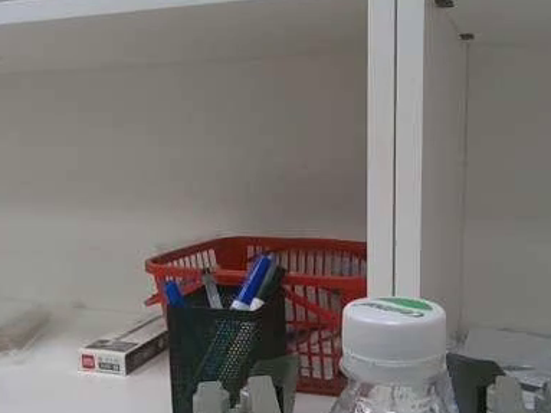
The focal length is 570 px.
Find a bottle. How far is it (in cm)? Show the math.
Pixel: (392, 361)
Opposite edges: (341, 359), (445, 359)
Apparent size = 445 − 341 = 104 px
True size ≈ 3.2 cm
Depth = focal length × true size / apparent size = 570 × 3.2 / 104 = 17.5 cm
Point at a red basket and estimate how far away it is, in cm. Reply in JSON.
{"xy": [282, 279], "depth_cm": 45.4}
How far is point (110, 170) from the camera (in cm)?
74.6
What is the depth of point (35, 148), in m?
0.78
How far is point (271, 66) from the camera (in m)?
0.65
